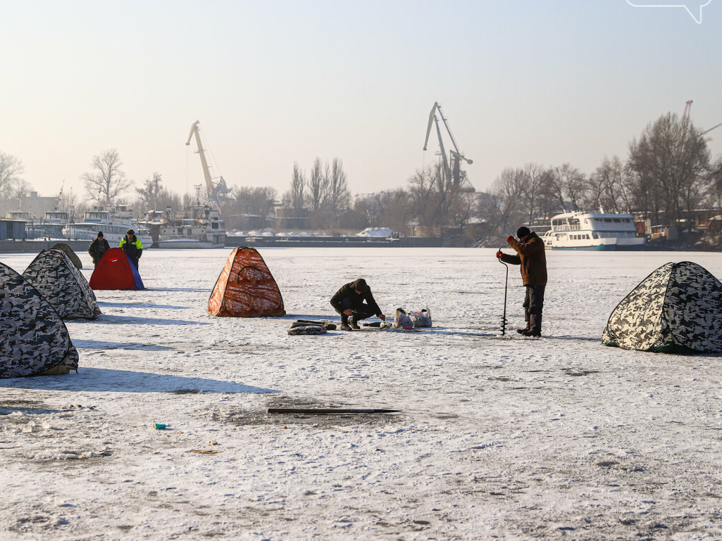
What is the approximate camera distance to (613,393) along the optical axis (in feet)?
26.9

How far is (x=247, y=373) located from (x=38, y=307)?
7.68ft

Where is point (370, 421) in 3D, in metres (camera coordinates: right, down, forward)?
(0.08, 1.24, 6.87)

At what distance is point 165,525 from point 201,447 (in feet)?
5.41

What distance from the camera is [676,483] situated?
5188mm

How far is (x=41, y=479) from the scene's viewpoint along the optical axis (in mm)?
5072

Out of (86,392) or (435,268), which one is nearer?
(86,392)

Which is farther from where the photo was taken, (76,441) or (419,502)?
(76,441)

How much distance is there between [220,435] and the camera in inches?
249

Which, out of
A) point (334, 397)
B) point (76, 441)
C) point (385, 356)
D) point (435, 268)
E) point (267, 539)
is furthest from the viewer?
point (435, 268)

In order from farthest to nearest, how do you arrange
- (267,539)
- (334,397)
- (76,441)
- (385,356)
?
(385,356) > (334,397) > (76,441) > (267,539)

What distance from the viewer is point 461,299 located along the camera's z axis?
64.2 ft

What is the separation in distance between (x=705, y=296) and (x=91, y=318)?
32.8 ft

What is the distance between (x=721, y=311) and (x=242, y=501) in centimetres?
824

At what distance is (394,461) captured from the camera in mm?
5609

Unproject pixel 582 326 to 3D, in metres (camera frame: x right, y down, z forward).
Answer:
(3.69, 0.94, 14.09)

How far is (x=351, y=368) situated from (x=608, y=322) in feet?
13.4

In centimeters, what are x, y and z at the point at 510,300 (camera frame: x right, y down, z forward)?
(342, 70, 1935)

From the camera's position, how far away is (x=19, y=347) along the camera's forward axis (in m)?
8.53

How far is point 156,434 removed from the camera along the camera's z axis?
6.35 m

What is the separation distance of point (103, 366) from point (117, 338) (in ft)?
8.96

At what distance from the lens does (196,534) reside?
4.20 meters

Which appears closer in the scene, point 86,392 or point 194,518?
point 194,518
